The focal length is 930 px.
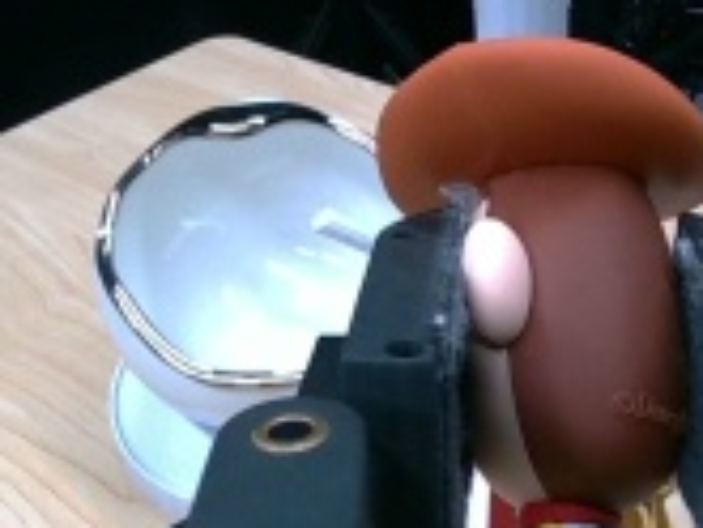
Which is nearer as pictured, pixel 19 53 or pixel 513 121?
pixel 513 121

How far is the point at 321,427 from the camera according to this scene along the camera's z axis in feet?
0.237

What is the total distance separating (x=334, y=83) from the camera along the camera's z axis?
67.6 cm

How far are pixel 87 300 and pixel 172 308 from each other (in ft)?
0.409

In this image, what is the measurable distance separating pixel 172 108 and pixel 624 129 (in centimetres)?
60.6

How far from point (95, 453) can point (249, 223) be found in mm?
118

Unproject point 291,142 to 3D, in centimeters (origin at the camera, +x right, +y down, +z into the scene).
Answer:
(-2.3, -5.0, 38.7)

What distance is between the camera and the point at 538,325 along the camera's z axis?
0.091 metres

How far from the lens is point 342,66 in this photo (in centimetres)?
163.8

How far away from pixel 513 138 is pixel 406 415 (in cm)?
3.7

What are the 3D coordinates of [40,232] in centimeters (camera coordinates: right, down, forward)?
(-17.6, -1.9, 56.8)

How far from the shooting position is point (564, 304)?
91 millimetres

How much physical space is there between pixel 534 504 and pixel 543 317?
1.8 cm

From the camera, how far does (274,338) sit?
1.377 feet

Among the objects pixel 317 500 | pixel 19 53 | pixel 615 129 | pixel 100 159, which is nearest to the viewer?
pixel 317 500

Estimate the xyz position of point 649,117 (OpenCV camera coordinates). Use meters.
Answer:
(0.032, -0.016, 0.094)

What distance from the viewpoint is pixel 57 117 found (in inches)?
26.90

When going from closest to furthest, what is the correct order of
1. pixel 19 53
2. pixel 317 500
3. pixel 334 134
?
1. pixel 317 500
2. pixel 334 134
3. pixel 19 53

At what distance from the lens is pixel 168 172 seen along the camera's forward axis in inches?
15.33

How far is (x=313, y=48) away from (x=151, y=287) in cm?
126.0

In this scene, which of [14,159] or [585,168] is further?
[14,159]

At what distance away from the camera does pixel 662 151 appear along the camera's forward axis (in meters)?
0.097

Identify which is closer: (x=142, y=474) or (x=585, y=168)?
(x=585, y=168)
